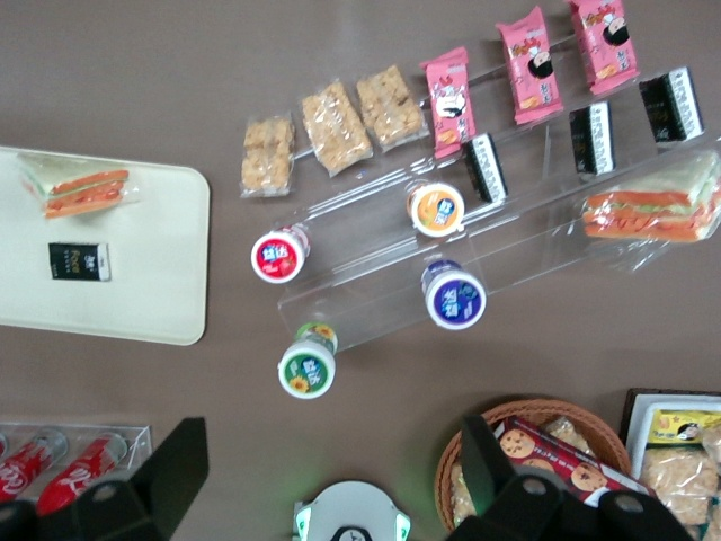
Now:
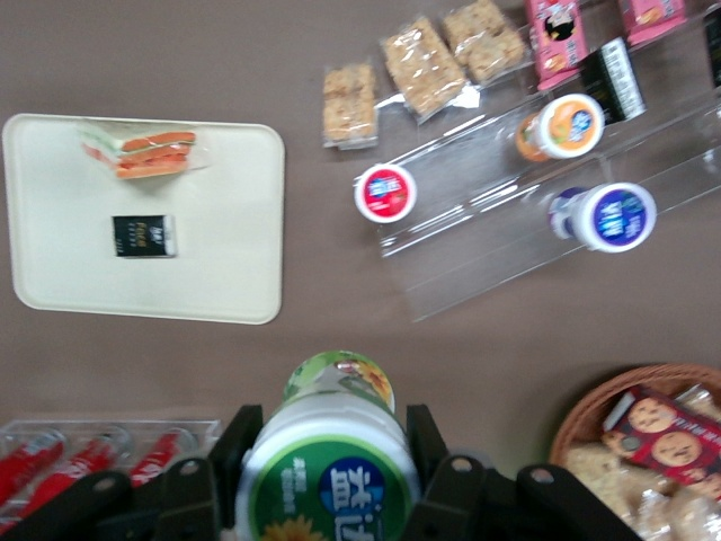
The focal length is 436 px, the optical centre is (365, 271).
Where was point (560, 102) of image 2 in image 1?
[428, 190]
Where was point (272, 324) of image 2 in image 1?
[196, 345]
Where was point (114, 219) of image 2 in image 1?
[50, 246]
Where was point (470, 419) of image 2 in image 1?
[373, 435]
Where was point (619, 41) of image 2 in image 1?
[485, 136]
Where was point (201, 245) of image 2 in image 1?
[133, 271]
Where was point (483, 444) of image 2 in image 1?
[384, 457]
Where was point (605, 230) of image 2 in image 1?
[447, 311]
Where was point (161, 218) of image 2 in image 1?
[95, 247]
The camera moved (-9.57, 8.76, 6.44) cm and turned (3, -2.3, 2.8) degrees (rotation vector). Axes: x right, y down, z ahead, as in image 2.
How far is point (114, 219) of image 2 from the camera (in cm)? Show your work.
Same point in image 1: (50, 246)
Lens distortion: small
Without the rotation = (50, 246) rotated by (-3, 2.3, -2.8) degrees = (76, 284)
Parallax in y = 284 - 219 = 65 px
Pixels from centre = 284 - 271 = 13 px
Depth = (focal length * move down - pixels from centre * move ahead) / parallax = (436 * 8.76 - 13 * 6.44) / 65 = (3819.36 - 83.72) / 65 = 3735.64 / 65 = 57.5 cm
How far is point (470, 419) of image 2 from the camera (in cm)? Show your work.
Same point in image 1: (373, 435)
Lens distortion: small
Without the rotation = (373, 435) rotated by (-3, 2.3, -2.8) degrees = (400, 461)
Parallax in x = 400 - 470 = -70 px
Pixels from centre = 400 - 365 = 35 px
Depth = (focal length * move right - pixels from centre * move ahead) / parallax = (436 * (-9.57) - 35 * 6.44) / (-70) = (-4172.52 - 225.4) / (-70) = -4397.92 / (-70) = 62.8 cm
